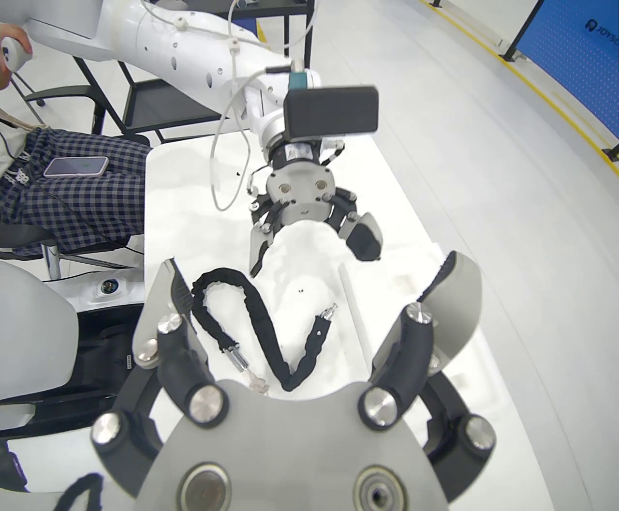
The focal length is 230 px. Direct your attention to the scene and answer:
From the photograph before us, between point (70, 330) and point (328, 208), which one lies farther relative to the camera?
point (70, 330)

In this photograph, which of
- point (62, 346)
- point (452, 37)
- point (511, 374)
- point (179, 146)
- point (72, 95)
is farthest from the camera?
point (452, 37)

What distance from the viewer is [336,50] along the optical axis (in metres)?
2.174

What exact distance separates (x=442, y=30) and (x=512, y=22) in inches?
30.90

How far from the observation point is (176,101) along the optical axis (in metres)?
1.007

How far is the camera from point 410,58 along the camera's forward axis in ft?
7.241

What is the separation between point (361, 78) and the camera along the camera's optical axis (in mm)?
1960

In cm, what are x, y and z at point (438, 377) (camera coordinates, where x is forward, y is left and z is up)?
(8.0, -4.9, -4.7)

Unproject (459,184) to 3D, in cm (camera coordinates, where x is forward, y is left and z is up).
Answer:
(147.4, -104.0, 41.5)

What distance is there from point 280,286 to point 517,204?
179.0cm

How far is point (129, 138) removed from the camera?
818mm

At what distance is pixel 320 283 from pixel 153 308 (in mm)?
383

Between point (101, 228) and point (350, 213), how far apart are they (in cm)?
67.9

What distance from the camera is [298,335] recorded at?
41.7 cm

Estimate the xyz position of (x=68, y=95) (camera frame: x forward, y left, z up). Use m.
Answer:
(0.679, 0.755, 0.494)

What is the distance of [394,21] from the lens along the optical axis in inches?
103.50

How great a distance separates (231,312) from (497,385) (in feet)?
1.592

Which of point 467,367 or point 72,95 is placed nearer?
point 467,367

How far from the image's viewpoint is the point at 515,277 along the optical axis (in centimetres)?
118.9

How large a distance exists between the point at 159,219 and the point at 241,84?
14.37 inches

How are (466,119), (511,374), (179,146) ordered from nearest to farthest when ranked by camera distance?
(179,146)
(511,374)
(466,119)

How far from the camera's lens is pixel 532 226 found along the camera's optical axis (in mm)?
1352

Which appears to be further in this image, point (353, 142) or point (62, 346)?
point (353, 142)
